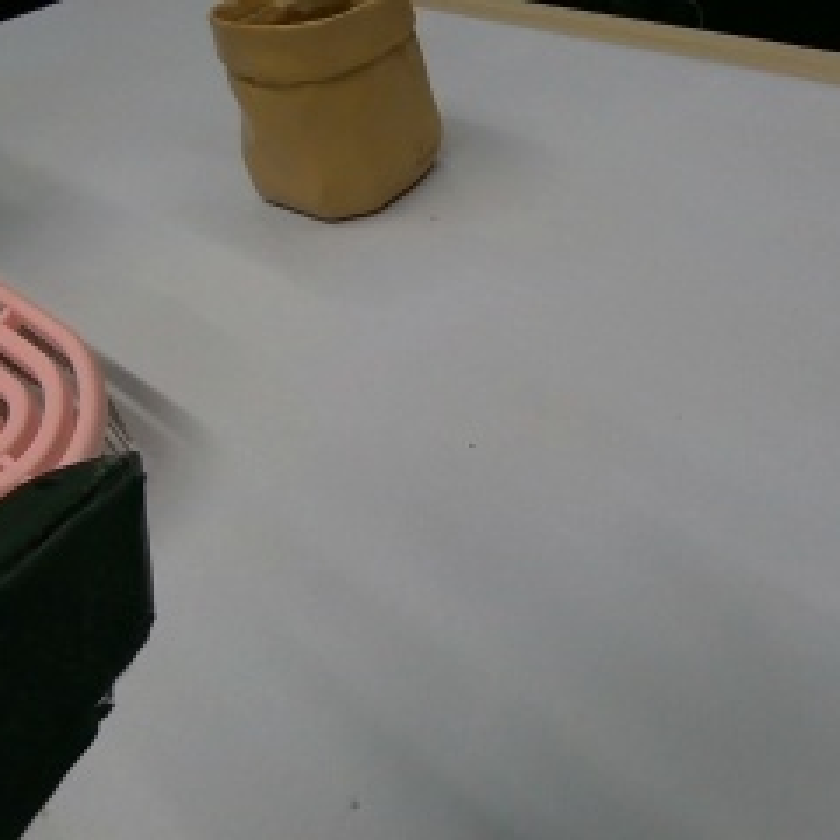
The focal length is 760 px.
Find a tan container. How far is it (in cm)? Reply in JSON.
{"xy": [323, 57], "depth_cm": 26.4}
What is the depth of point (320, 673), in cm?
17.6
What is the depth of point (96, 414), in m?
0.199
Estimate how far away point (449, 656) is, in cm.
17.5
